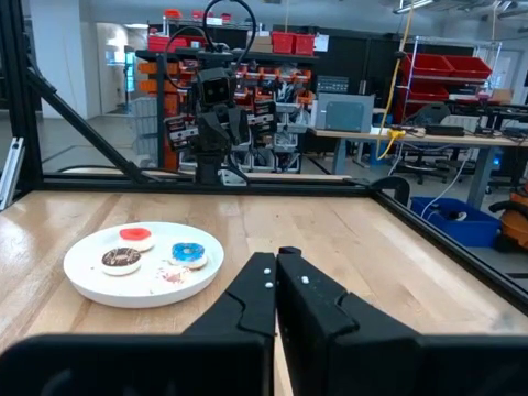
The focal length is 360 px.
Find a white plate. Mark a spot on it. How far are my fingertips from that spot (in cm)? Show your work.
Where the fingertips would meet: at (274, 260), depth ≈ 10.9 cm
White plate: at (141, 289), depth ≈ 37.8 cm
Forward = object depth − fingertip depth = 37.8 − 10.9 = 26.9 cm
Right of the fingertips ≈ -11.6 cm
Down from the fingertips ≈ 7.8 cm
Distance = √(forward² + right² + down²) = √(26.9² + (-11.6)² + 7.8²) = 30.3 cm
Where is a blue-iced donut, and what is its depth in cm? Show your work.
Pixel: (187, 252)
Opposite edges: (172, 256), (205, 256)
Size in pixels = 205 − 172 = 33 px
True size ≈ 4.1 cm
Depth = focal length × true size ÷ size in pixels = 360 × 4.1 ÷ 33 = 44.7 cm
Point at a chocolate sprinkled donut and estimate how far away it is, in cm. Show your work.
Pixel: (123, 256)
Opposite edges: (102, 259), (140, 254)
Size in pixels = √((140 − 102)² + (259 − 254)²) = 38 px
True size ≈ 4.5 cm
Depth = focal length × true size ÷ size in pixels = 360 × 4.5 ÷ 38 = 42.6 cm
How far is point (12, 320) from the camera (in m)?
0.354
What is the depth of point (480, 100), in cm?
326.1
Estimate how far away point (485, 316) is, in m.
0.395
